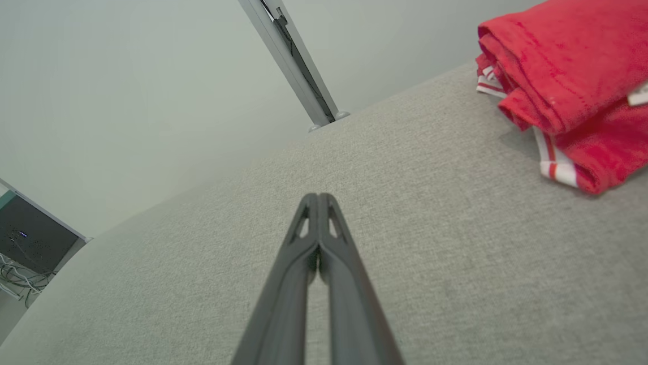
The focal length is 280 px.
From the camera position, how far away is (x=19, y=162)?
2.567ft

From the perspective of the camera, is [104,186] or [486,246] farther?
[104,186]

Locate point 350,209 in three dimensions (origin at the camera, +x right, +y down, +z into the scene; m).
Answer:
(0.021, 0.021, 0.221)

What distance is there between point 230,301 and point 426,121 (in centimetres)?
23.5

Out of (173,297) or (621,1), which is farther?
(173,297)

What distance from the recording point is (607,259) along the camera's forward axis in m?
0.121

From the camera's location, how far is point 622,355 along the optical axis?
9.8 cm

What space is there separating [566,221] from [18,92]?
1.061 metres

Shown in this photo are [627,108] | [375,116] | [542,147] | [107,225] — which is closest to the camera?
[627,108]

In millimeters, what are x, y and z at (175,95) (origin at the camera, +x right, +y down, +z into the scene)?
(-358, -209, 662)

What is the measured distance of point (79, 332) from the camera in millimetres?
287

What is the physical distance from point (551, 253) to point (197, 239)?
309 millimetres

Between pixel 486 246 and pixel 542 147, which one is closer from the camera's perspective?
pixel 486 246

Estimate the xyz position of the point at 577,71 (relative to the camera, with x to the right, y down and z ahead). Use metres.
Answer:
(0.140, -0.062, 0.149)

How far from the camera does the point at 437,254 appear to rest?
0.161 m

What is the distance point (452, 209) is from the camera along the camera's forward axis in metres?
0.178

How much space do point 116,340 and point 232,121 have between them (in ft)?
1.799

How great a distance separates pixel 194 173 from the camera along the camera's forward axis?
79.9 cm

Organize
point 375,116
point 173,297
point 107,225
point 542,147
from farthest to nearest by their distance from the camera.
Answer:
point 107,225
point 375,116
point 173,297
point 542,147

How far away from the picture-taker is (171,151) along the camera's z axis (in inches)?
29.82

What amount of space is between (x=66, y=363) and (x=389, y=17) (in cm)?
70.9

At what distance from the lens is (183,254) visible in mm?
296

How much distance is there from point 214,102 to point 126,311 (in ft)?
1.710
